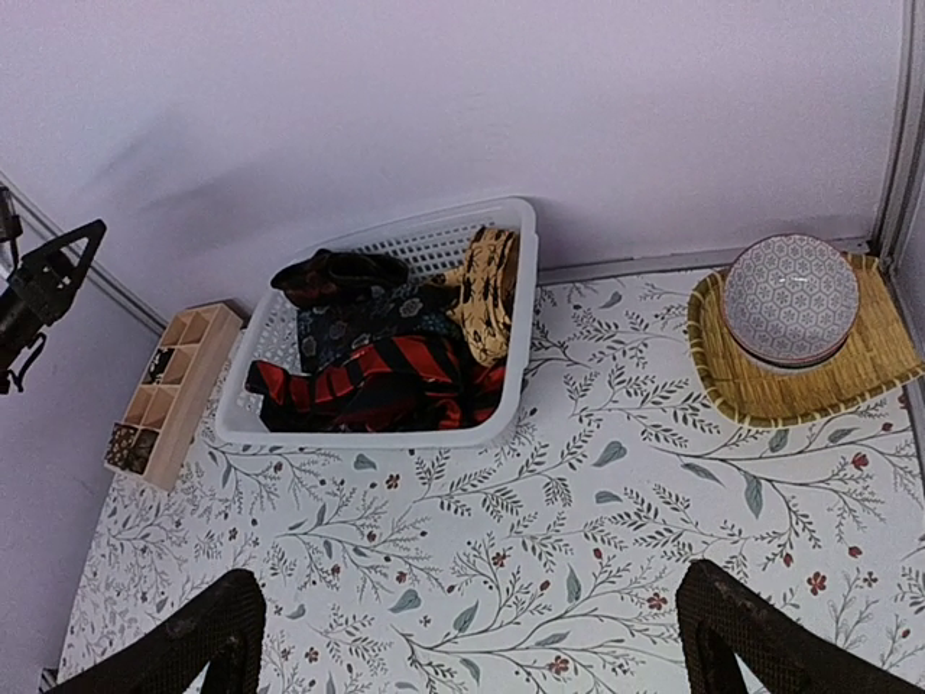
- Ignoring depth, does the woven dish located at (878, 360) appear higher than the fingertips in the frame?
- yes
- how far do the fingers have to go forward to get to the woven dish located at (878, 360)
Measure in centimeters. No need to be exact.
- 21 cm
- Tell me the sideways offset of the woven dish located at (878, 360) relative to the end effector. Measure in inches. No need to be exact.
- right: 14 in
